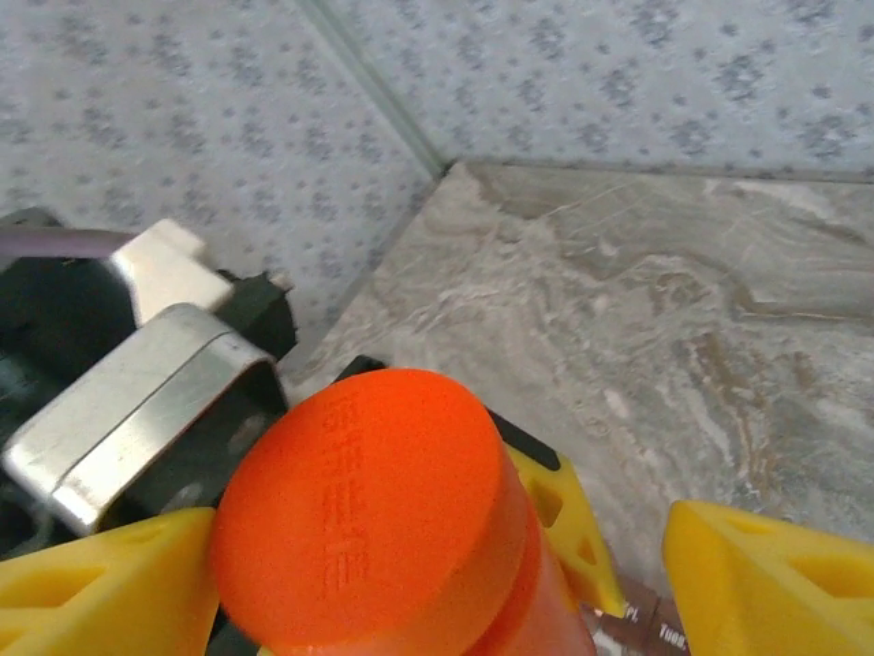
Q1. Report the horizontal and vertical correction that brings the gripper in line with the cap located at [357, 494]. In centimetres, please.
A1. Needs 1.3cm left and 1.5cm up to point at the cap located at [357, 494].

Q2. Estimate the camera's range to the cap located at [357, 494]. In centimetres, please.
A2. Its depth is about 8.0cm.

